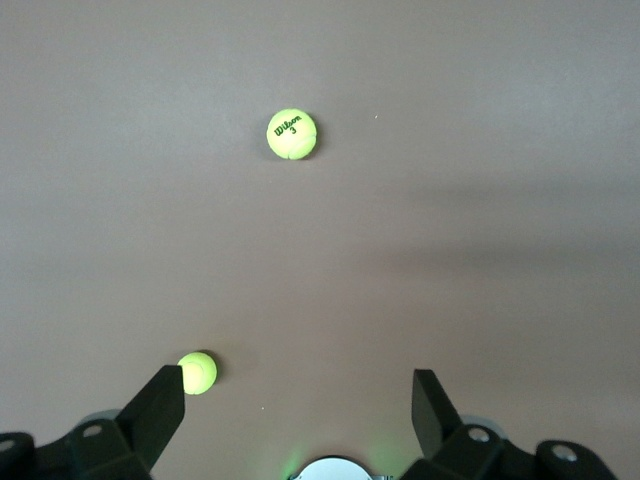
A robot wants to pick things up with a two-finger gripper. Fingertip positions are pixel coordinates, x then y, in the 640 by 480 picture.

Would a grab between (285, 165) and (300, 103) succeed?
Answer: Yes

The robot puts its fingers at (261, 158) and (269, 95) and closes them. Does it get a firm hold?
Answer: No

